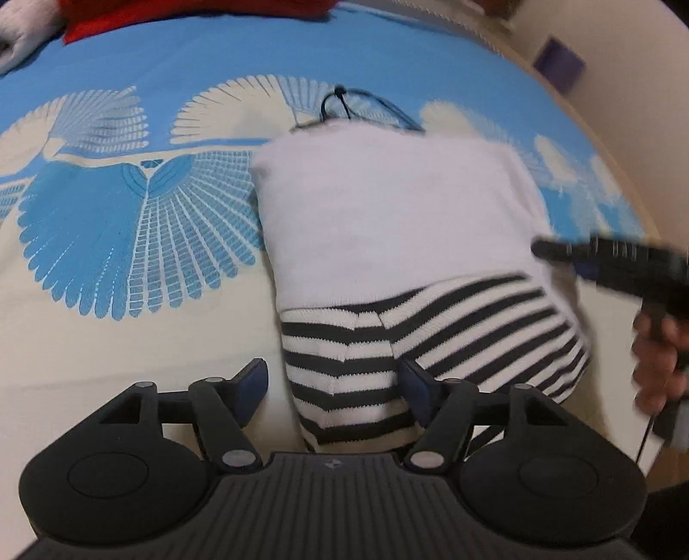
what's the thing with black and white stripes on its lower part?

A bundled piece of fabric, possibly a garment or bag

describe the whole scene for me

A white fabric item with a black-and-white striped section lies on a blue and cream patterned bedspread, with a thin dark cord at its top. Black gripper jaws reach in from the bottom edge, and a hand with another black gripper-like device is at the right, touching or close to the fabric. Red and whitish cloth is partly visible along the top edge.

Estimate the true distance between pixel x=127, y=406 and the blue-and-cream patterned bedspread at x=129, y=224. Report lengths in cm. Leave out the unit.

16.8

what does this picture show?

A wrist camera view of a partly striped white fabric item on a patterned bedspread, with black gripper jaws at the bottom and a hand with a second black device at the right.

